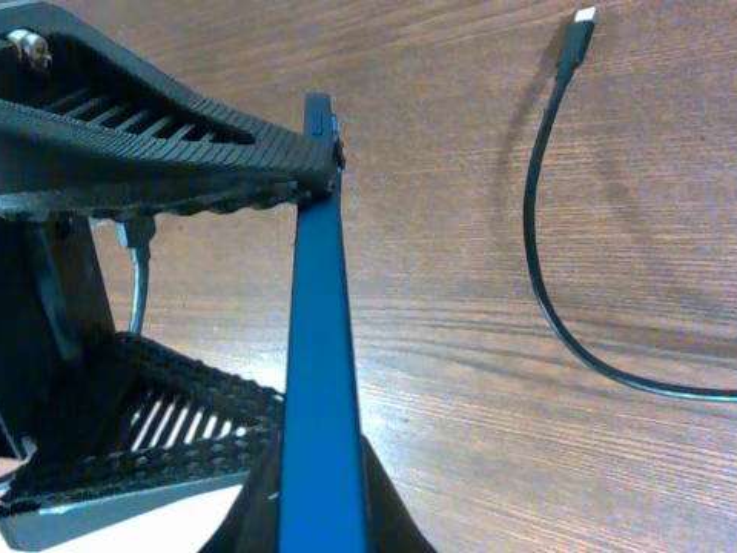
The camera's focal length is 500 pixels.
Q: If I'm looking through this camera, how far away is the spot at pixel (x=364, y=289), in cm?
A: 28.2cm
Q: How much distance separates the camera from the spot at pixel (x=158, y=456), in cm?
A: 12.5cm
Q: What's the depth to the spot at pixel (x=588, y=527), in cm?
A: 23.5cm
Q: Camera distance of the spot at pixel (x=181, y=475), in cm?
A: 12.1cm
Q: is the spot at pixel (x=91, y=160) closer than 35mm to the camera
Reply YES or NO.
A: NO
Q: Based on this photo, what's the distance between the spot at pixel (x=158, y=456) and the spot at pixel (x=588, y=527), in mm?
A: 202mm
